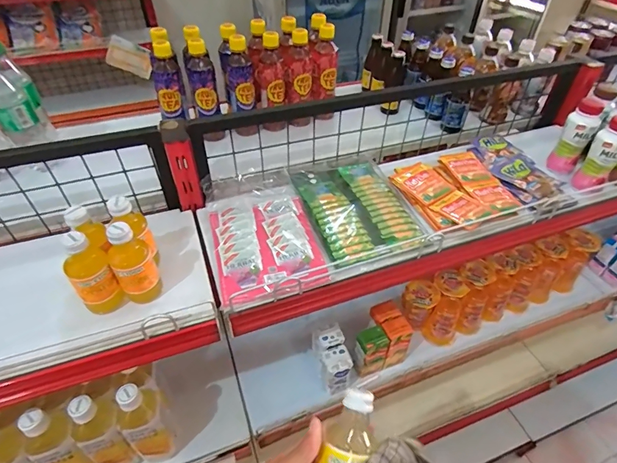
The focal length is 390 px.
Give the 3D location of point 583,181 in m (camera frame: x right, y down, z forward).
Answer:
(0.500, -0.091, 0.706)

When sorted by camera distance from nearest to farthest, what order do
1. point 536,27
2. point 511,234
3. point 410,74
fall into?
1. point 511,234
2. point 410,74
3. point 536,27

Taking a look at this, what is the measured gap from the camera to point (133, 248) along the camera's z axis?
48.8cm

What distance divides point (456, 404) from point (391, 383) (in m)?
0.44

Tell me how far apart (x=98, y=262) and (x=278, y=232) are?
266 mm

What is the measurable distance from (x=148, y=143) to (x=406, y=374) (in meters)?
0.64

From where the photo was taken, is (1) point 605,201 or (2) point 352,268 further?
(1) point 605,201

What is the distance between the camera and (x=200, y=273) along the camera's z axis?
1.921 ft

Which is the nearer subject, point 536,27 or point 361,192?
point 361,192

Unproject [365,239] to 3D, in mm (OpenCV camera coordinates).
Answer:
(92, 13, 624)

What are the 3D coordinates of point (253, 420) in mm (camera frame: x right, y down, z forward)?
(-102, 352, 722)

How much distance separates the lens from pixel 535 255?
2.859 ft

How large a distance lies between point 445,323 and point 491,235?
0.23 meters

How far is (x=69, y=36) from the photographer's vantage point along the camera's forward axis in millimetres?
1830

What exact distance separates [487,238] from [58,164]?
31.38 inches

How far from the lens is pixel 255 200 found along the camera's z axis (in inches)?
27.18

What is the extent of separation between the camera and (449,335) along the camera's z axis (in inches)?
32.80

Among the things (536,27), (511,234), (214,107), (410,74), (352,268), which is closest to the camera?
(352,268)

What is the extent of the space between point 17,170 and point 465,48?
3.368ft

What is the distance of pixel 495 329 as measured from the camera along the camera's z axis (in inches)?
33.93

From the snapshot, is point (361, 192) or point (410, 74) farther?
point (410, 74)

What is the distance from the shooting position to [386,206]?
675 millimetres

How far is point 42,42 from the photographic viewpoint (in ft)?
6.06
